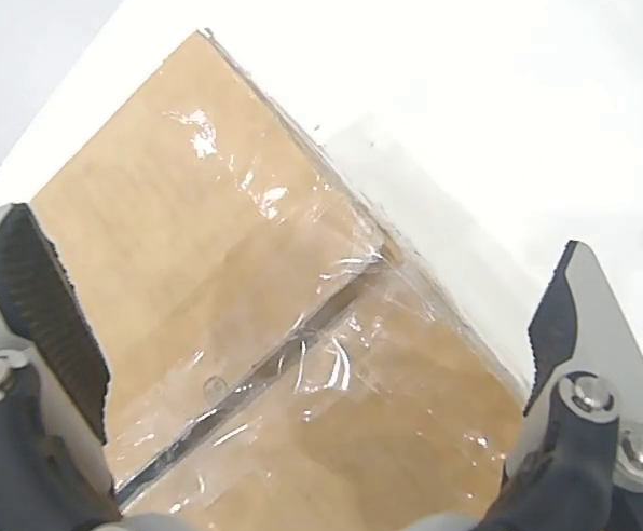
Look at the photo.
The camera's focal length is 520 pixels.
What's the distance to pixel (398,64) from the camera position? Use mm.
357
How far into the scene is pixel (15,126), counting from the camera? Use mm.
1242
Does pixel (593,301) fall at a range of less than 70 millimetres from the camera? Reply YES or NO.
NO
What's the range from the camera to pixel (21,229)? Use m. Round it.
0.11
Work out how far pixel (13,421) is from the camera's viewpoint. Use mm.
76
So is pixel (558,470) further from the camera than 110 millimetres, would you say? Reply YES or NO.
NO
